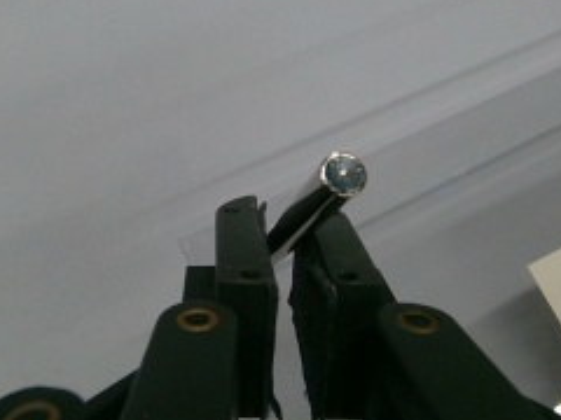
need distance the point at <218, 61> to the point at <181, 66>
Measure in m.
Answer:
0.016 metres
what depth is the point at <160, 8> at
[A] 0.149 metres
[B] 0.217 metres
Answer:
[B] 0.217 metres
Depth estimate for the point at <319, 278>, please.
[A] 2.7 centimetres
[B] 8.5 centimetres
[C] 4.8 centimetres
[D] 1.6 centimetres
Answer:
[B] 8.5 centimetres
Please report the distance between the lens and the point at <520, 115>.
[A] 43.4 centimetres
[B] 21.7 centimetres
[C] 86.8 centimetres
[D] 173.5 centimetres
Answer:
[B] 21.7 centimetres
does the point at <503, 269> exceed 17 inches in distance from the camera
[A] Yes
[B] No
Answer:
[B] No
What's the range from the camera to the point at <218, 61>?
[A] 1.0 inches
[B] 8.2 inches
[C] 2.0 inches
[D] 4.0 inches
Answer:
[B] 8.2 inches
